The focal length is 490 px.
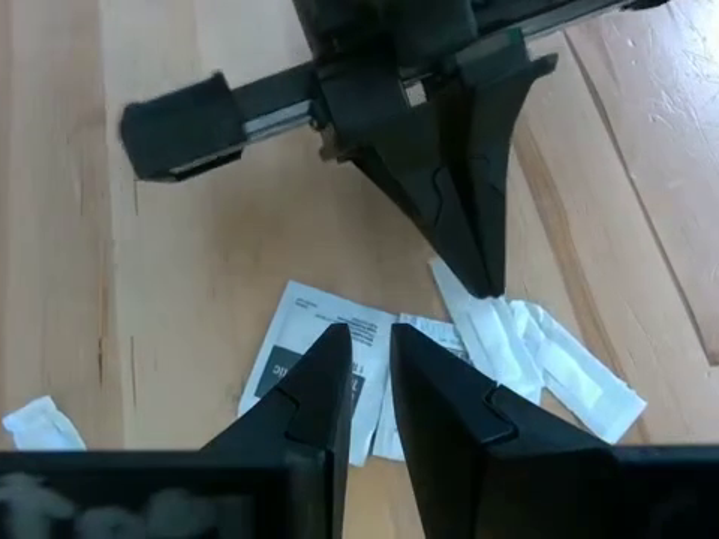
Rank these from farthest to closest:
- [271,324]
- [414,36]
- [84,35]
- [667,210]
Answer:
[84,35] → [667,210] → [271,324] → [414,36]

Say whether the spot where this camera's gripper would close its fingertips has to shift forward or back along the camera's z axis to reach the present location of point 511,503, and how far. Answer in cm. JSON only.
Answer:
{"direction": "back", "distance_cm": 5.6}

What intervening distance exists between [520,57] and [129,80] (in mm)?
176

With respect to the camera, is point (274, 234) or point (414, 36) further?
point (274, 234)

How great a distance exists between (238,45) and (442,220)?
14.4cm

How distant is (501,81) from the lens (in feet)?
0.462

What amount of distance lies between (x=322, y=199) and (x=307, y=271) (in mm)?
32

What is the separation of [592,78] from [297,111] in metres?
0.156

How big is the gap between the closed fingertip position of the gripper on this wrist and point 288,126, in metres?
0.081

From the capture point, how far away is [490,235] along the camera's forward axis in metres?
0.164

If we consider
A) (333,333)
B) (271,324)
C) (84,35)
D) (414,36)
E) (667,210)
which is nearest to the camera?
(333,333)

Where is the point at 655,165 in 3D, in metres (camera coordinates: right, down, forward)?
(0.128, -0.045, 0.216)

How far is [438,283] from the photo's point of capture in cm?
19.5

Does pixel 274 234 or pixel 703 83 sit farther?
pixel 703 83

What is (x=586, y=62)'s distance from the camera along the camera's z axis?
0.233 m

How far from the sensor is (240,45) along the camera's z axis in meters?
0.230

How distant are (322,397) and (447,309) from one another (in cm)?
12.8

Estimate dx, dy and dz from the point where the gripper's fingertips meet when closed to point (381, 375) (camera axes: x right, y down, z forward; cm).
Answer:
(0.3, 2.1, 7.3)

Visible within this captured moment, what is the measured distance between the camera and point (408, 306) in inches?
7.58

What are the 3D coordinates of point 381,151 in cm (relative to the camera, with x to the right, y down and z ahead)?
(0.6, -3.5, 14.4)

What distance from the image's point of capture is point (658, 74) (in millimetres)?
231

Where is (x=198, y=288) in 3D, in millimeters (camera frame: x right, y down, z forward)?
(-64, 7, 192)

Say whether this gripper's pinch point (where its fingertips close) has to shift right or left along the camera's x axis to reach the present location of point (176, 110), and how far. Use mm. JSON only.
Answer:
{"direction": "left", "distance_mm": 54}

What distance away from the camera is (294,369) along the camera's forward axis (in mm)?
81

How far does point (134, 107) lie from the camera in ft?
0.413

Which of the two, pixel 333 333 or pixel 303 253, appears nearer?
pixel 333 333
